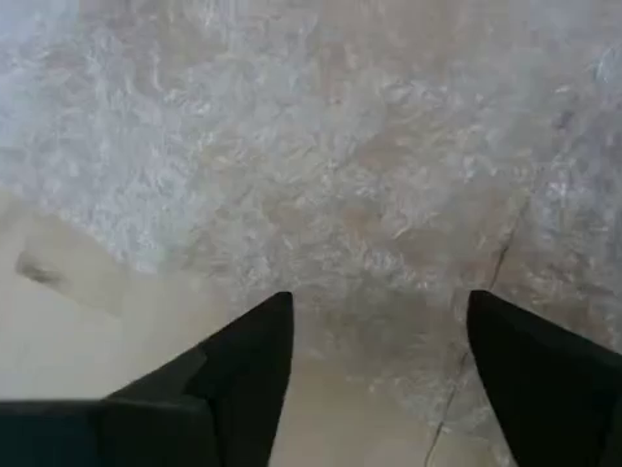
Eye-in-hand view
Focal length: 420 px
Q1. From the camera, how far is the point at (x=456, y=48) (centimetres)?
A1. 12.3 cm.

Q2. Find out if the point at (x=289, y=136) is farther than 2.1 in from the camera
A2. Yes.

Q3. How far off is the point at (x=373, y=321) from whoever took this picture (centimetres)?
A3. 12.6 cm.

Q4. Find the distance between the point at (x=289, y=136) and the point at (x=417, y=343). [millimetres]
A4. 74 mm.

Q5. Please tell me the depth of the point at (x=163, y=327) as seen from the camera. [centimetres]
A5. 13.9 cm.

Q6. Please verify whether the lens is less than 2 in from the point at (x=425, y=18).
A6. No.

